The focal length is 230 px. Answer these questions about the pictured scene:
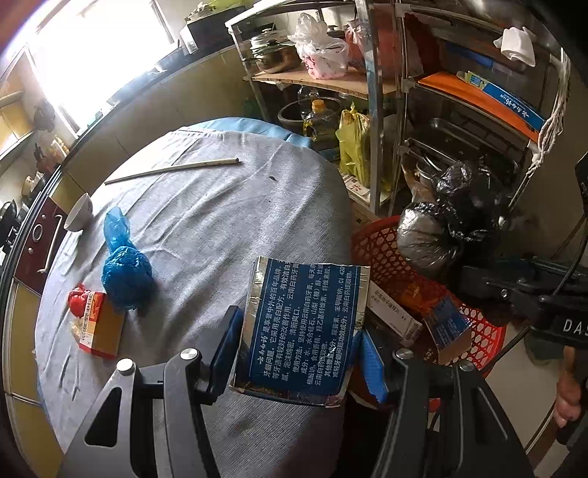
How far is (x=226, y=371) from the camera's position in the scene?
79mm

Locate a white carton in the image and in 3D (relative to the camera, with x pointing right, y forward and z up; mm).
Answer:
(393, 313), at (150, 307, -91)

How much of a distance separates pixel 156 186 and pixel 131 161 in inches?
11.98

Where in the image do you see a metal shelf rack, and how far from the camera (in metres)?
(378, 121), 0.435 metres

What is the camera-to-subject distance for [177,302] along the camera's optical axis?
219mm

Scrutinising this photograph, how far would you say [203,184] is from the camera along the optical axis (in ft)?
1.04

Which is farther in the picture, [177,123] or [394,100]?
[177,123]

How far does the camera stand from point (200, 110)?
116.5cm

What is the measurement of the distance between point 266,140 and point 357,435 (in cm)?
39.6

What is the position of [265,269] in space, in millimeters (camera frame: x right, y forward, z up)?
(-13, 106, -8)

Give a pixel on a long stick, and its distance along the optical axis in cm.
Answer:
[172, 169], 37.8 cm

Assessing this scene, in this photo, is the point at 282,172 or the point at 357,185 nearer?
the point at 282,172

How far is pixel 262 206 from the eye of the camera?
0.26 metres

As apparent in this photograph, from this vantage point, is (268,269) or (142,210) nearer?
(268,269)

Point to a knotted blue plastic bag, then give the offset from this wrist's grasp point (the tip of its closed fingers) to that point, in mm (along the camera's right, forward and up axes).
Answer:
[124,268], offset (-186, 68, 18)

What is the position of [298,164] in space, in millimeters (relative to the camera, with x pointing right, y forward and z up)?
(7, 263, 109)

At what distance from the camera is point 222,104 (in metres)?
1.22

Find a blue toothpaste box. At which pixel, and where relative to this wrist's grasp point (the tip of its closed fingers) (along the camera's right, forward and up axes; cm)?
(301, 324), offset (0.4, -3.6, 0.4)

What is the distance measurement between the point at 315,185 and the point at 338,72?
0.49m

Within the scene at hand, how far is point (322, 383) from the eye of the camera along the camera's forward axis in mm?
85

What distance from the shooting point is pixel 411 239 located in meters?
0.14

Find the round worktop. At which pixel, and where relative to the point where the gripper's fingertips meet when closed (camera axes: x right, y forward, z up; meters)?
[206, 220], offset (-0.111, 0.142, 0.076)

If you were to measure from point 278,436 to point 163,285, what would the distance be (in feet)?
0.68
